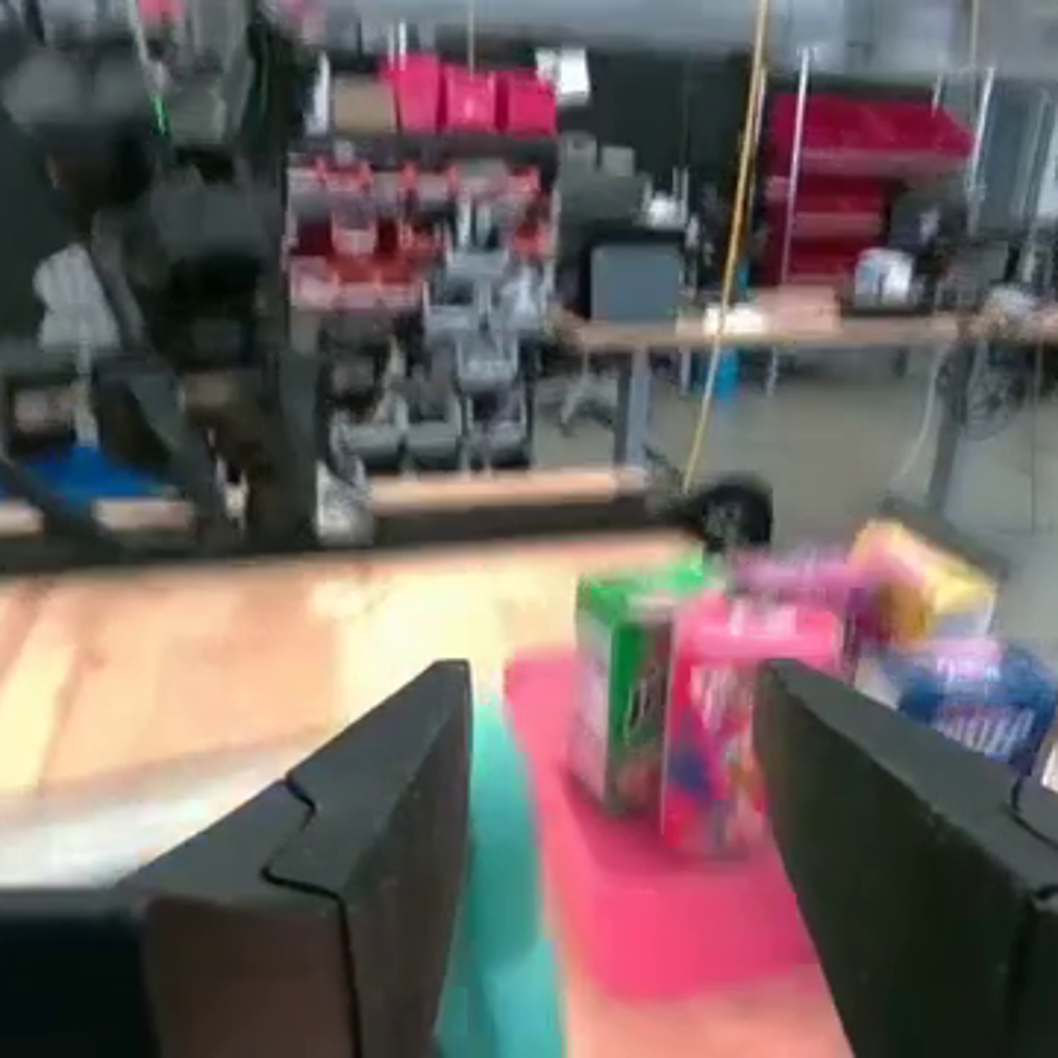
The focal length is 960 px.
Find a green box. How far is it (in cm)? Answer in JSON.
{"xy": [627, 601], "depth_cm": 47.4}
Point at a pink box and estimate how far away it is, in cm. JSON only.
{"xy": [680, 927], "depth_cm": 40.5}
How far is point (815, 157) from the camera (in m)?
4.320
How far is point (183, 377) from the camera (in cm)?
43.6
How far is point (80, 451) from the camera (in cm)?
43.4
